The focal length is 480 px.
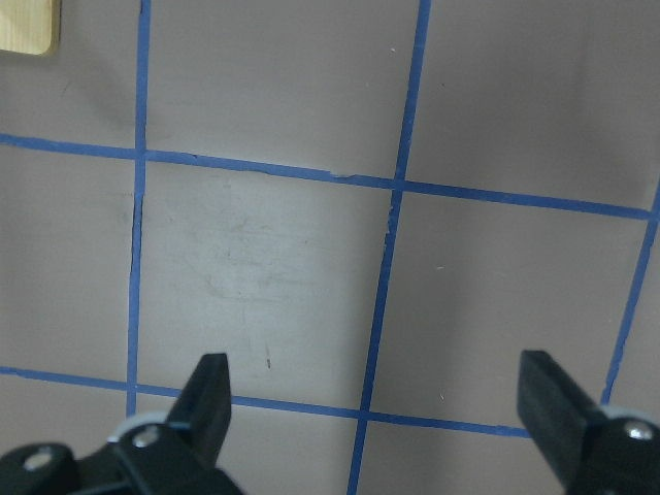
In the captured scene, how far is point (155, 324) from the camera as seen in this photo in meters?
0.473

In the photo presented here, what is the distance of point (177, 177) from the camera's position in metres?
0.442

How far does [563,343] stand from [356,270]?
216mm

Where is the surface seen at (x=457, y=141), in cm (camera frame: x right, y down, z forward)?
(10.6, -9.3, 43.1)

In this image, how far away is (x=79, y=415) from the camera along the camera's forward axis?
1.629ft

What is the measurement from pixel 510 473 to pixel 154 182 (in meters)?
0.462

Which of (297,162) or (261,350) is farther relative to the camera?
(261,350)

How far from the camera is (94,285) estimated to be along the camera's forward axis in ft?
1.529

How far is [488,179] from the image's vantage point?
17.24 inches

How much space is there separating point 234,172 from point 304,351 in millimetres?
185

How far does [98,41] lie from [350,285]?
31.1cm

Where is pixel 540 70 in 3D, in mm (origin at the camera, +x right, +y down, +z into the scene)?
(176, -152, 418)

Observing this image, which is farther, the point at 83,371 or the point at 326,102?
the point at 83,371

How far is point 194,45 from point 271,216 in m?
0.162

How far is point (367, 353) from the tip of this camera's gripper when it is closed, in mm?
324

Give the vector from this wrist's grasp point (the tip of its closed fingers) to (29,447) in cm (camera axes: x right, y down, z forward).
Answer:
(-7.2, 0.1, -6.5)

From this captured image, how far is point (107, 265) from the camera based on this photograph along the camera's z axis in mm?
461

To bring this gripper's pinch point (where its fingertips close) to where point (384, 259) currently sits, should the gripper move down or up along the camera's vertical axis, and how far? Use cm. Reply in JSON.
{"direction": "up", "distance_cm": 2.6}

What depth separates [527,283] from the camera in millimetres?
458

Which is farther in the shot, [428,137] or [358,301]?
[358,301]

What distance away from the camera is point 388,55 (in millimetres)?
417

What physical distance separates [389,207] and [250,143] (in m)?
0.139

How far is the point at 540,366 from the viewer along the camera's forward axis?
13.1 cm

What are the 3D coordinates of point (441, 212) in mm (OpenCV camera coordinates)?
(95, -30, 445)

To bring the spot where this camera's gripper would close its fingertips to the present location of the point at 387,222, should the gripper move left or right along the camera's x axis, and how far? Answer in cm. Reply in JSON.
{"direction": "right", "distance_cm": 3.4}
